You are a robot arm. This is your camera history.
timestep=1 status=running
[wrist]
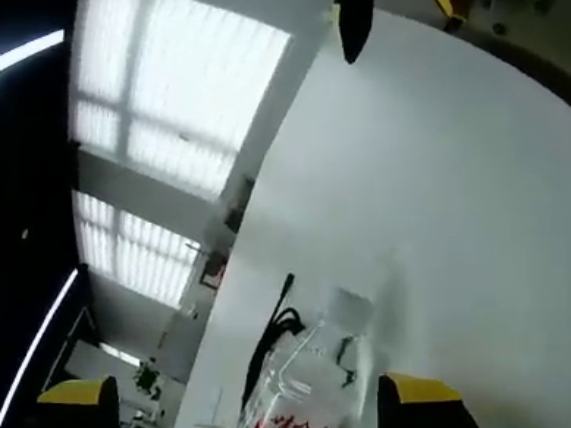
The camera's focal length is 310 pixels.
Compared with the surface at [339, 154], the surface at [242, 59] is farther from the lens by 1.60 m.
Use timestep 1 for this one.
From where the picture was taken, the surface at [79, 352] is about 4.65 m away.
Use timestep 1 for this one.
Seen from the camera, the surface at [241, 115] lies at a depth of 2.35 m.
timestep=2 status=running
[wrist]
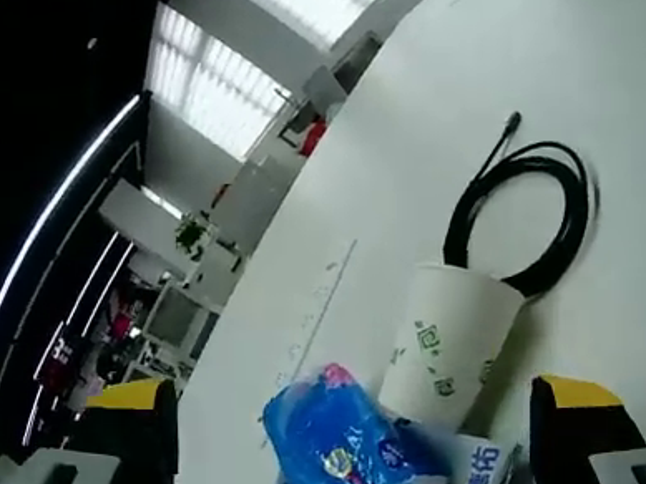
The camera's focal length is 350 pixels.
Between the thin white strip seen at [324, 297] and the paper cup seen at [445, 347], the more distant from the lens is the thin white strip.
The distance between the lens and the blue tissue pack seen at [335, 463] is 0.18 m.
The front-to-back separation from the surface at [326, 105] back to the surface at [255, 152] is 2.08 m.
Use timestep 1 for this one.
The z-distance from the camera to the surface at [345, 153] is 0.40 m.
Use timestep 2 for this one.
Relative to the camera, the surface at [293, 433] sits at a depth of 0.21 m.
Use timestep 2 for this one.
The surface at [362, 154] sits 0.68 m from the camera.
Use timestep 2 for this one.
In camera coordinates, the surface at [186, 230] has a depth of 3.57 m.
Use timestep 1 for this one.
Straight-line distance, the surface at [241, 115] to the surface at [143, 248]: 2.54 m.
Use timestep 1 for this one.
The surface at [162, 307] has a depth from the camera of 4.71 m.
